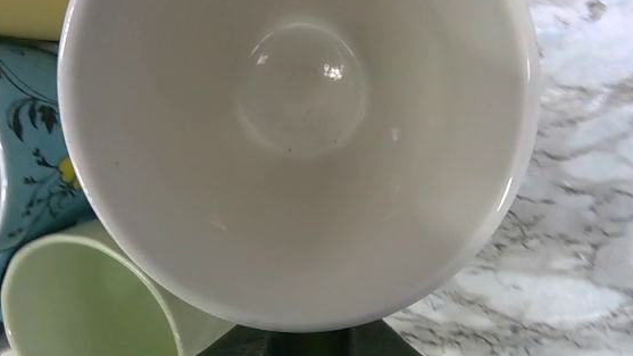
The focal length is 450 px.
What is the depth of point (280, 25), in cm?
11.6
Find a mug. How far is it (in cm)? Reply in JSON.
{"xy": [300, 127], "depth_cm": 12.7}
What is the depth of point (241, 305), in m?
0.086
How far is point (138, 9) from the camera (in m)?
0.086
